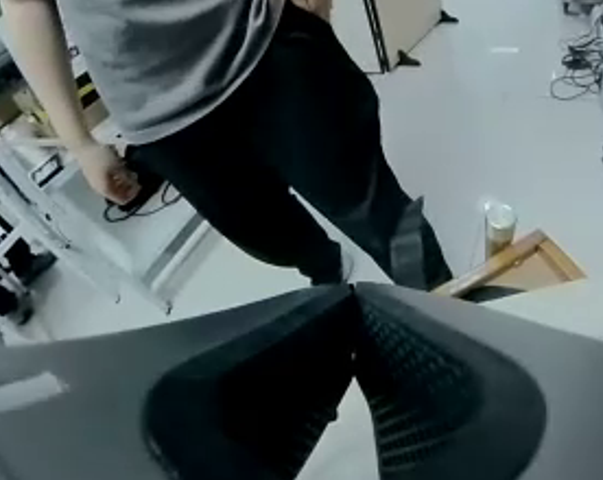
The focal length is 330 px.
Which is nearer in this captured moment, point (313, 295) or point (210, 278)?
point (313, 295)

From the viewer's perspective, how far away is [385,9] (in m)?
1.441

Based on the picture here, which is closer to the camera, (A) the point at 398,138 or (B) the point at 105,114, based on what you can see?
(B) the point at 105,114

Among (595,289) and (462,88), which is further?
(462,88)

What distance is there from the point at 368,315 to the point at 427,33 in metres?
2.327

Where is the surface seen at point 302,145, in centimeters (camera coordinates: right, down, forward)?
(-0.1, -13.5, 46.5)

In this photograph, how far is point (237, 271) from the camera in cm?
126.1

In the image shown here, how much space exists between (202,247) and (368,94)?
1.086m

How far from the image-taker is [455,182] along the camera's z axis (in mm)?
1112

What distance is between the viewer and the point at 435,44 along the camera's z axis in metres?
1.692

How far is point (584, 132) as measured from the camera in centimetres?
95.4

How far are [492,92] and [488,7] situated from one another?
1.206 meters

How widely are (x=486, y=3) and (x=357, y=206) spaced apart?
2.472 meters

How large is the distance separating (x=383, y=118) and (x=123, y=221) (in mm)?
1263

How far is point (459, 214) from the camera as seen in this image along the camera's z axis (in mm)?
1037

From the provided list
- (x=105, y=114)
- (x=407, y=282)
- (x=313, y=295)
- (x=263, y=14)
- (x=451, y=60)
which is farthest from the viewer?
(x=451, y=60)

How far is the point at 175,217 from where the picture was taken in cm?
129.7

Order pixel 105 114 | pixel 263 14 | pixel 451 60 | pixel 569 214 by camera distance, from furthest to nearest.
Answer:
pixel 451 60 > pixel 105 114 > pixel 569 214 > pixel 263 14

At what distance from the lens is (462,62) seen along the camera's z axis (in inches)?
58.77

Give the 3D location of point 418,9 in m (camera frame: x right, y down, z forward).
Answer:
(0.719, -1.427, 1.631)

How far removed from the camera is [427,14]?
67.63 inches

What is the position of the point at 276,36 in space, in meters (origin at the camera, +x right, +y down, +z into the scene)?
(-0.039, -0.241, 0.348)

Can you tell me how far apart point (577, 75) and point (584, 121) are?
0.376 m
